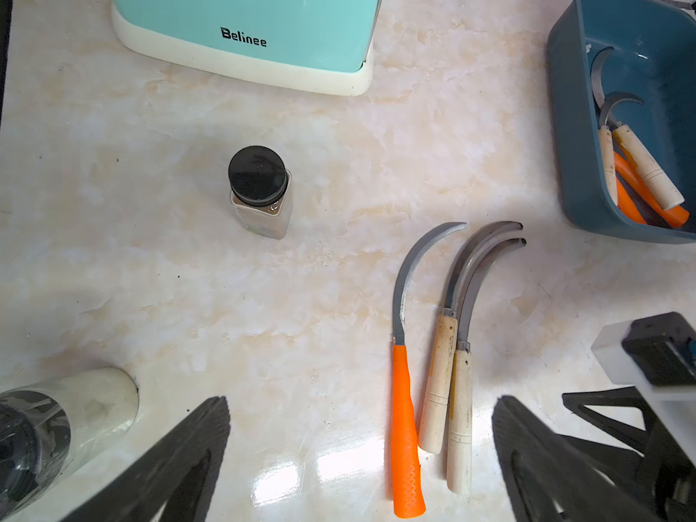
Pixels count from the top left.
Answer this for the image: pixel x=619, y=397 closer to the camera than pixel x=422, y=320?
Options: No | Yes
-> Yes
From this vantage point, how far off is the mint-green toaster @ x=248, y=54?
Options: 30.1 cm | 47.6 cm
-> 30.1 cm
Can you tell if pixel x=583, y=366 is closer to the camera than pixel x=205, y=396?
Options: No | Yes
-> No
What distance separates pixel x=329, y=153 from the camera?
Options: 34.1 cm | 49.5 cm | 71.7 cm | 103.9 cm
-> 34.1 cm
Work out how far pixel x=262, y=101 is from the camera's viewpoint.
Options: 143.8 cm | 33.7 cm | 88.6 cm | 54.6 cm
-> 33.7 cm
